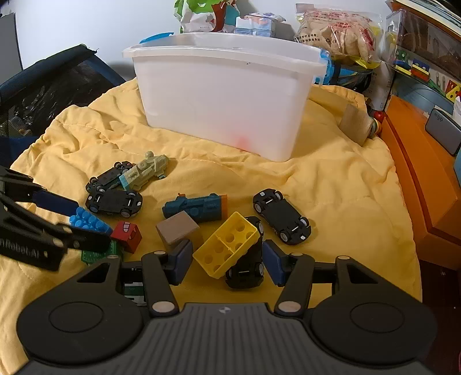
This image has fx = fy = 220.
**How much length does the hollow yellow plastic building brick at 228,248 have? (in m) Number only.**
0.046

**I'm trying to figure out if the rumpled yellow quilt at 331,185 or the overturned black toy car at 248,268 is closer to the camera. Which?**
overturned black toy car

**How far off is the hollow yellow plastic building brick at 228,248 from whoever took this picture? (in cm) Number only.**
14.7

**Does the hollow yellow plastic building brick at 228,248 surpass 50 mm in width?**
No

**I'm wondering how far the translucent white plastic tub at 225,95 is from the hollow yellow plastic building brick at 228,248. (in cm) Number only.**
17.8

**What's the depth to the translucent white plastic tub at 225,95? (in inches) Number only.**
9.3

